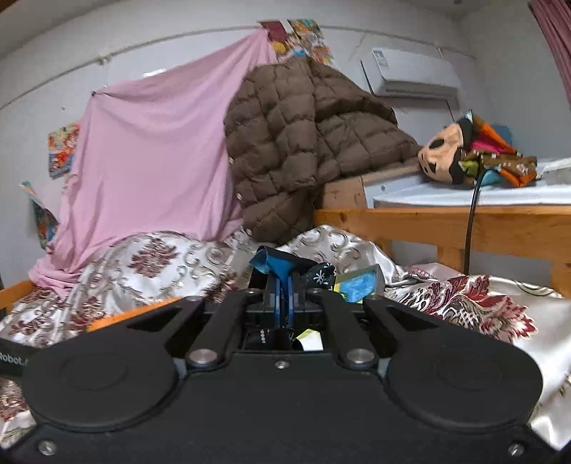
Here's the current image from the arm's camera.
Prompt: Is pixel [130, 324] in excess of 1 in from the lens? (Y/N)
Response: Y

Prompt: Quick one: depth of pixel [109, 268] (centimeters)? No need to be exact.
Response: About 65 cm

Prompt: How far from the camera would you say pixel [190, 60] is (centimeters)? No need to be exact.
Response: About 115 cm

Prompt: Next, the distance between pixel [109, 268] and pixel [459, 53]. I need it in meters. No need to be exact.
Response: About 3.06 m

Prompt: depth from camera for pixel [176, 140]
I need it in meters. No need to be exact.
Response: About 1.09 m

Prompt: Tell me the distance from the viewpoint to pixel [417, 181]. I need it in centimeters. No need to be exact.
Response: About 59 cm

